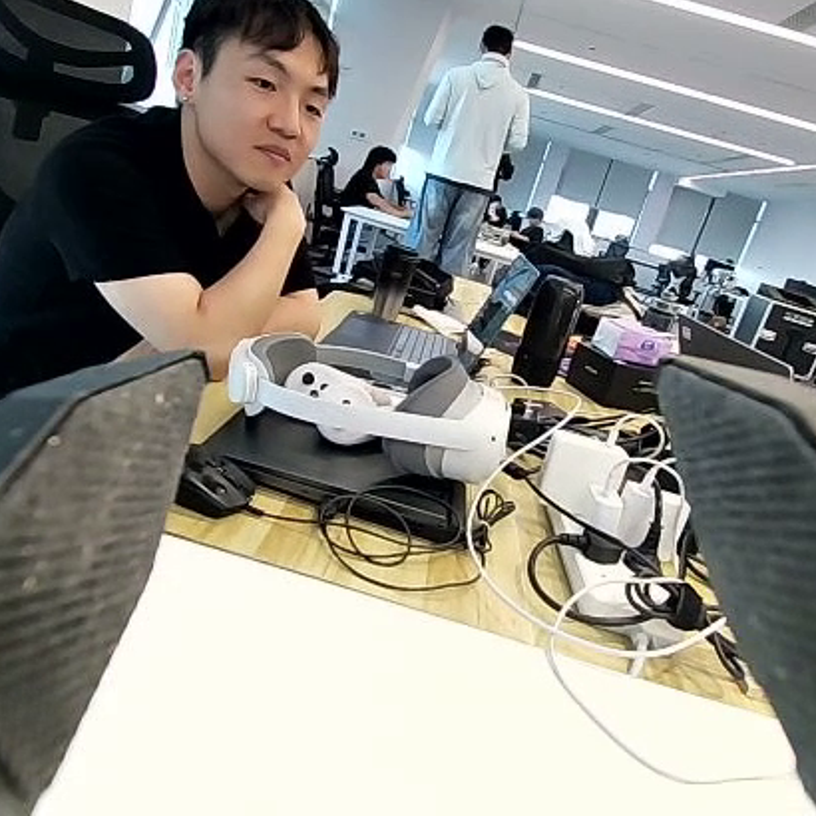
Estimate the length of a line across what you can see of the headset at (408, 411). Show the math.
Real size ≈ 29.0 cm
Opposite edges: (228, 382), (507, 427)
Size in the image = √((507 − 228)² + (427 − 382)²) = 283 px
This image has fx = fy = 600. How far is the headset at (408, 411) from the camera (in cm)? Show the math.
Depth = focal length × real size ÷ size in the image = 600 × 29.0 ÷ 283 = 61.5 cm
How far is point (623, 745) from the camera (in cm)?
39.3
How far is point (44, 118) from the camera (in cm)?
97.2
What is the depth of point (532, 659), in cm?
44.9
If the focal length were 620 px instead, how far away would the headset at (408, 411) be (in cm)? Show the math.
Depth = focal length × real size ÷ size in the image = 620 × 29.0 ÷ 283 = 63.5 cm
